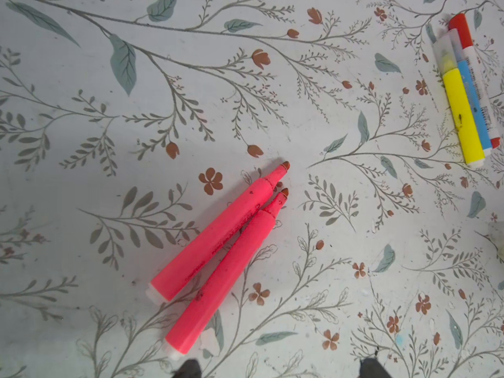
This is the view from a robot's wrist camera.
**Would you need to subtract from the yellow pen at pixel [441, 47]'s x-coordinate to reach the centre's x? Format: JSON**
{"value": "yes"}

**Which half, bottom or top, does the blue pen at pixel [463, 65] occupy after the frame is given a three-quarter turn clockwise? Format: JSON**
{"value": "top"}

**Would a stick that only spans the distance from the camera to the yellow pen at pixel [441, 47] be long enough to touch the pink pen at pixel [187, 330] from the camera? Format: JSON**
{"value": "yes"}

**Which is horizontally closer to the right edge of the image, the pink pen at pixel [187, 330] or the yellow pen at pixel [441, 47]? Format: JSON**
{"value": "the yellow pen"}

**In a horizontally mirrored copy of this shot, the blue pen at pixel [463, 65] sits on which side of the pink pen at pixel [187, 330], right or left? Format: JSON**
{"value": "left"}

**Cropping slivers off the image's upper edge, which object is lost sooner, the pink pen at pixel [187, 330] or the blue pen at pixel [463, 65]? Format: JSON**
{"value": "the blue pen"}

